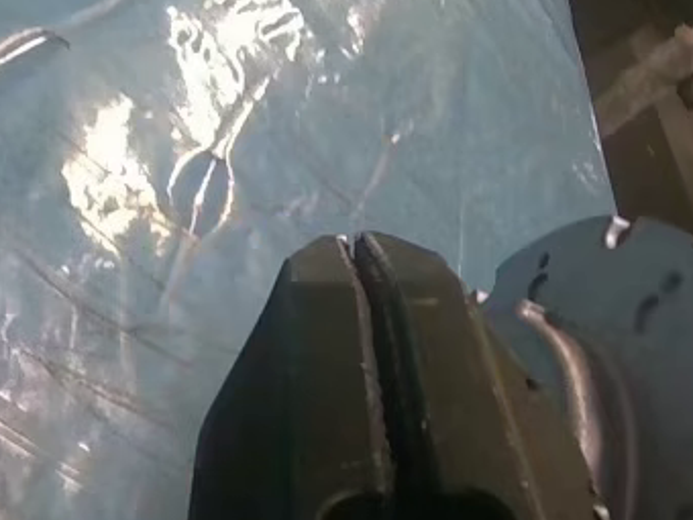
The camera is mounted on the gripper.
### Is it the case that the lid at (634, 378) is closer to the camera than point (82, 111)?
Yes.

### Depth-wise, how much farther is point (691, 60) than point (632, 374)? Use centimetres.
106.3

### What's the camera's distance to point (72, 78)? Use centimetres.
22.4

### please estimate depth for point (217, 437)
Use centimetres.
6.9

### How far is point (11, 213) from the lid at (634, 378)? Use centimetres.
13.8

